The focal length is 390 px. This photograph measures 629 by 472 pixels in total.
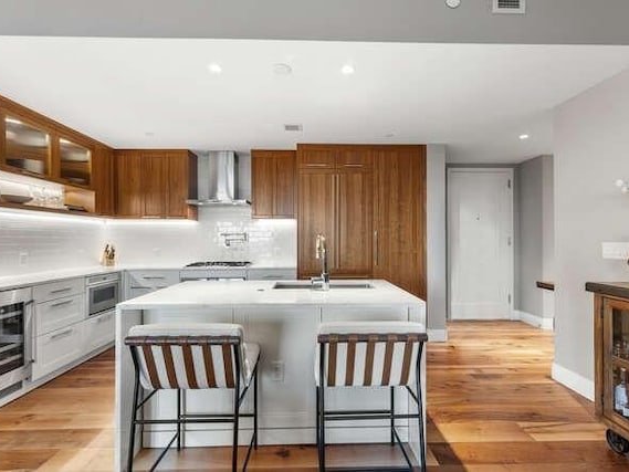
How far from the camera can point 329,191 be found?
4.69 m

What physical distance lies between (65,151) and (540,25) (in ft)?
14.7

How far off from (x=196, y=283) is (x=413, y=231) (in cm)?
273

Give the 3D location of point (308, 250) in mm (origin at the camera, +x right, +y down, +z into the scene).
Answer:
(-65, 172, 4658)

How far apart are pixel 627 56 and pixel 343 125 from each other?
7.51 feet

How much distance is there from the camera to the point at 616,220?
2.76 metres

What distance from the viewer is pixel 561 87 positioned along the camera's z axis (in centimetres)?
296

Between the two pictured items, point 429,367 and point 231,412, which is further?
point 429,367

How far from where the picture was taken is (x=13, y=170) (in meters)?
3.36

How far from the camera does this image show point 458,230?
5953 millimetres

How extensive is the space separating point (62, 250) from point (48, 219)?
41cm

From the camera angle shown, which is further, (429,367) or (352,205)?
(352,205)

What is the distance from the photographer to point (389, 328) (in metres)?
1.87

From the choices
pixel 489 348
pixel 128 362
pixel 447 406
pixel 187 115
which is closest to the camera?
pixel 128 362

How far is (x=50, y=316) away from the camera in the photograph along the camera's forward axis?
3.44 metres

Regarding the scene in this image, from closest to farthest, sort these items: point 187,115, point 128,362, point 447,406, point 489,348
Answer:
point 128,362 < point 447,406 < point 187,115 < point 489,348

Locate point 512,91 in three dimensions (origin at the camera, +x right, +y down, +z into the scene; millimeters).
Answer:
(1563, -1143, 3036)

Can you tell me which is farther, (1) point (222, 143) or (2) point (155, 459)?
(1) point (222, 143)

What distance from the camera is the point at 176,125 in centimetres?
403

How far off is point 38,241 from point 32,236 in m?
0.10

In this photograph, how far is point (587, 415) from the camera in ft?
9.12

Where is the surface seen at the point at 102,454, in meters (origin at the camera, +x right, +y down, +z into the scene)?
(-1.26, 1.30, 2.33)

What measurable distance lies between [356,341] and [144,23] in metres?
2.13
